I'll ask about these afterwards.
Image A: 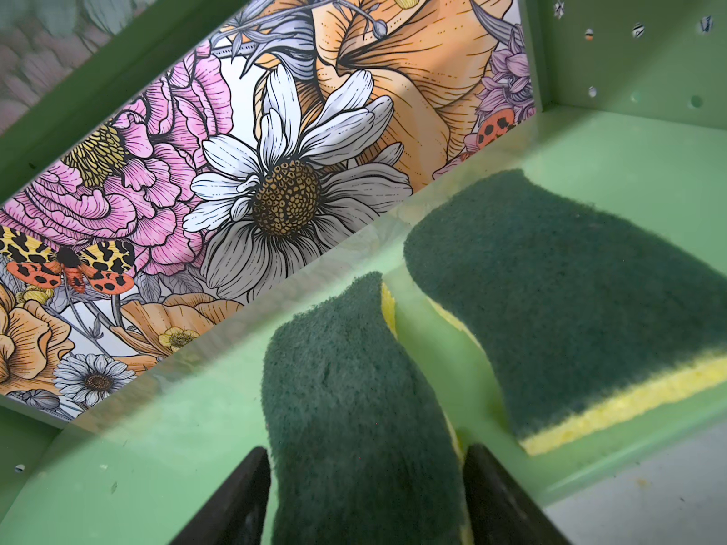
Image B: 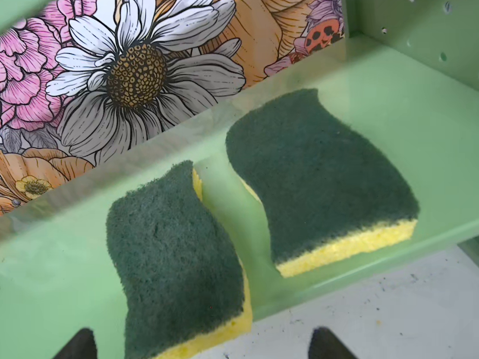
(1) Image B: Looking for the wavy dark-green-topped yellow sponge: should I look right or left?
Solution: right
